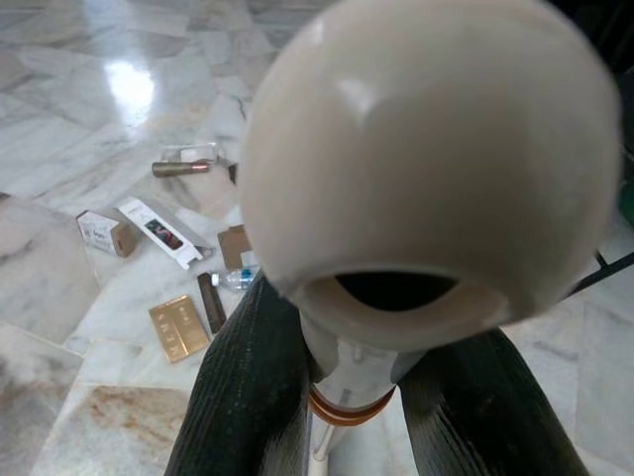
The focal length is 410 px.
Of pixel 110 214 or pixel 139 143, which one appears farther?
pixel 139 143

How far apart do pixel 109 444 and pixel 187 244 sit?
0.435 meters

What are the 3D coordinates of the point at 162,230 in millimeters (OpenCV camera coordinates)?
(-384, -17, 980)

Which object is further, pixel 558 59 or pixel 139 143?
pixel 139 143

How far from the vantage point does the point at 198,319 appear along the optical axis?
0.855 metres

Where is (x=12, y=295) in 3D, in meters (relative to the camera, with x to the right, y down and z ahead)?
(-0.686, 0.129, 0.891)

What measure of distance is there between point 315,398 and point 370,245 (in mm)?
42

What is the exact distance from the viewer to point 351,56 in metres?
0.062

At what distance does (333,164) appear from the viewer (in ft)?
0.201

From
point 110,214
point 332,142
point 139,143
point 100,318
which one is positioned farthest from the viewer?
point 139,143

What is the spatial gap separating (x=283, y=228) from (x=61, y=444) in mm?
860

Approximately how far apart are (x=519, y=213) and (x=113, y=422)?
2.811 feet

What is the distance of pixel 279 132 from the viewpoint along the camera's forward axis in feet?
0.221

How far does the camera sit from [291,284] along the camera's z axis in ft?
0.245

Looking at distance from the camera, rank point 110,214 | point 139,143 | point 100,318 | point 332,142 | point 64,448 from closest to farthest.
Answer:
point 332,142
point 64,448
point 100,318
point 110,214
point 139,143

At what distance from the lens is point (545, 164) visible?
2.37 inches

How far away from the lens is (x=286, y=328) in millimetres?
69

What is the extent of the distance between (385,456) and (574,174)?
0.763 meters

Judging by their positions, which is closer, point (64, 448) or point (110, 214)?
point (64, 448)

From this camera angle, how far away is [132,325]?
85.3cm

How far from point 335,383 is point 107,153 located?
1354mm

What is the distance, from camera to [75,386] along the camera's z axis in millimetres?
770

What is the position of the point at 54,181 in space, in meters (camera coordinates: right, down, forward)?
(-0.751, -0.157, 1.132)
